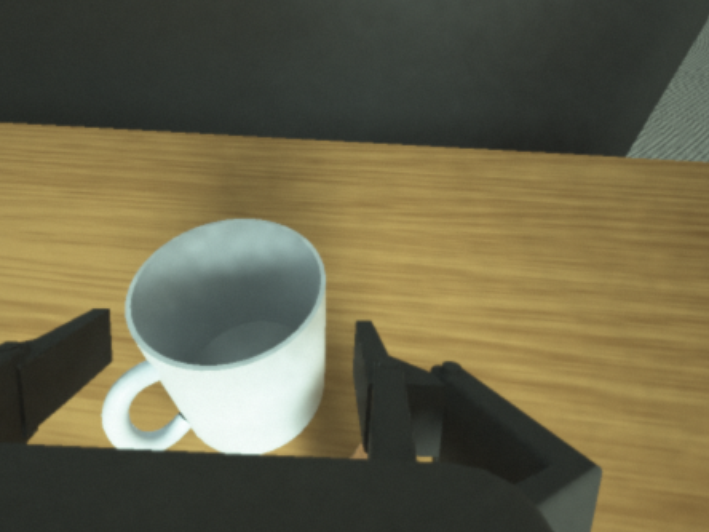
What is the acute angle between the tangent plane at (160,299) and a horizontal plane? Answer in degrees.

89

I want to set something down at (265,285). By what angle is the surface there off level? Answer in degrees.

89

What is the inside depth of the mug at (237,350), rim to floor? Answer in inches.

3.6

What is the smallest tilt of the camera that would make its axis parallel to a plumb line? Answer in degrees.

43

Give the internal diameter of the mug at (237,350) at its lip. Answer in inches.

3.4

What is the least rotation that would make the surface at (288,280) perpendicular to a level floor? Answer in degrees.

1

